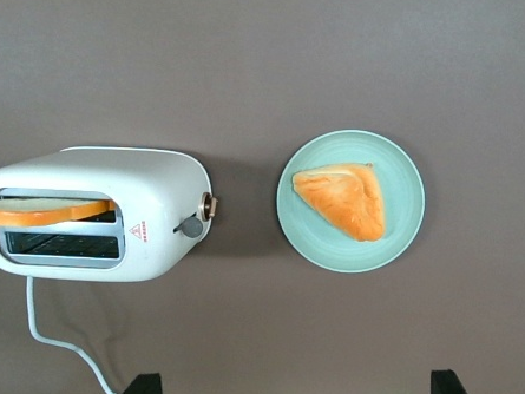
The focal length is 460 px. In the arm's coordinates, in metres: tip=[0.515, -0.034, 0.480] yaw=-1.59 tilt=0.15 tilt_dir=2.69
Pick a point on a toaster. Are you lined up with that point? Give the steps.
Toaster: at (89, 230)
Where the gripper would land: (345, 157)
Error right in the image: about -0.278 m
Error up in the image: about -0.053 m
Image right, in the arm's axes = (cos(yaw), sin(yaw)) = (cos(-1.59), sin(-1.59)) = (-0.019, -1.000)
Image up, in the arm's axes = (-sin(yaw), cos(yaw)) = (1.000, -0.019)
Move = error right * image right + error up * image up = -0.278 * (-0.019, -1.000) + (-0.053) * (1.000, -0.019) = (-0.048, 0.279) m
Target = tip + move = (0.515, -0.034) + (-0.048, 0.279) = (0.467, 0.245) m
Length of the move = sqrt((-0.048)^2 + 0.279^2) = 0.283 m
Lined up (within 0.02 m)? 0.283 >= 0.02, so no
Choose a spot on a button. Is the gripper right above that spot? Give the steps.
Button: at (190, 225)
Where the gripper would land: (345, 157)
Error right in the image: about -0.172 m
Error up in the image: about -0.055 m
Image right, in the arm's axes = (cos(yaw), sin(yaw)) = (cos(-1.59), sin(-1.59)) = (-0.019, -1.000)
Image up, in the arm's axes = (-sin(yaw), cos(yaw)) = (1.000, -0.019)
Move = error right * image right + error up * image up = -0.172 * (-0.019, -1.000) + (-0.055) * (1.000, -0.019) = (-0.052, 0.173) m
Target = tip + move = (0.515, -0.034) + (-0.052, 0.173) = (0.463, 0.139) m
Length of the move = sqrt((-0.052)^2 + 0.173^2) = 0.181 m
Lined up (within 0.02 m)? 0.181 >= 0.02, so no
